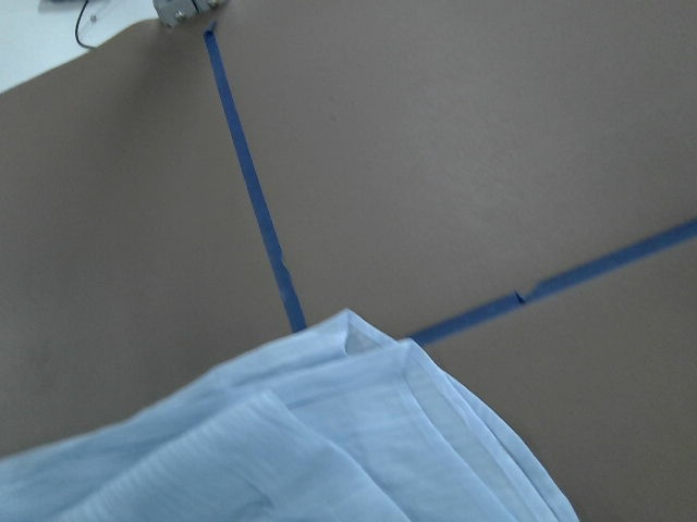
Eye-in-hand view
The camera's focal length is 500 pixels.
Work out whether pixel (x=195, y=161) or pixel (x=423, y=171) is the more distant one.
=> pixel (x=195, y=161)
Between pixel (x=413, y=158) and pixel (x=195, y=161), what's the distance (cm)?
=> 17.1
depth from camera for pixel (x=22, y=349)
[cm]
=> 35.3
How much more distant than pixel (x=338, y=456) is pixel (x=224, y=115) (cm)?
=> 14.1
